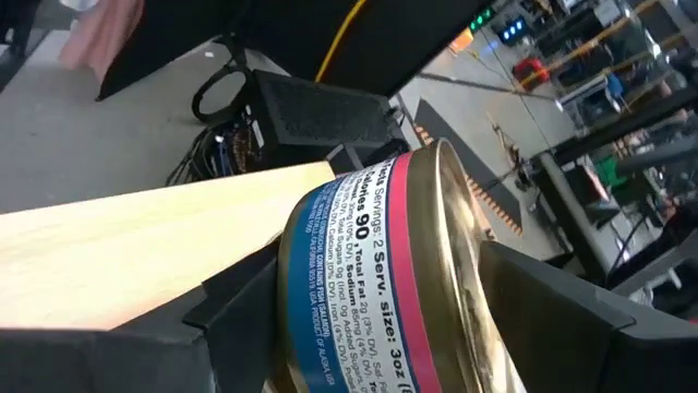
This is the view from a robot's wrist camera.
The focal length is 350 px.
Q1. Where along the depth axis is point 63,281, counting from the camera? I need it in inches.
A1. It's about 7.0 in away.

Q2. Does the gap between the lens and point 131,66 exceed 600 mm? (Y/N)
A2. Y

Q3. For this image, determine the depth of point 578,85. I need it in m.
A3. 5.334 m, roughly.

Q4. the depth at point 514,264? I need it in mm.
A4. I'd estimate 88 mm.

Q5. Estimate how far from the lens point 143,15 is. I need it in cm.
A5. About 106.5 cm from the camera.

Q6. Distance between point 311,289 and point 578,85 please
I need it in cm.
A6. Roughly 653.3 cm.

